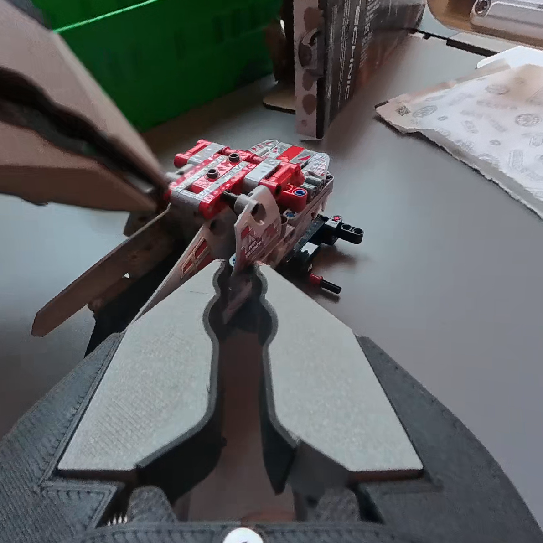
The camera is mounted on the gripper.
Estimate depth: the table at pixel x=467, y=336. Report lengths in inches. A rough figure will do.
8 in
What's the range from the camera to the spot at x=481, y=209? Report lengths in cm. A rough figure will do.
28 cm
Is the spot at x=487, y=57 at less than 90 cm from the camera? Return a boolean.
true
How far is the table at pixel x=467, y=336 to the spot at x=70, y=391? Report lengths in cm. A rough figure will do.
20 cm
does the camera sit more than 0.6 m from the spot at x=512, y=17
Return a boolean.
false
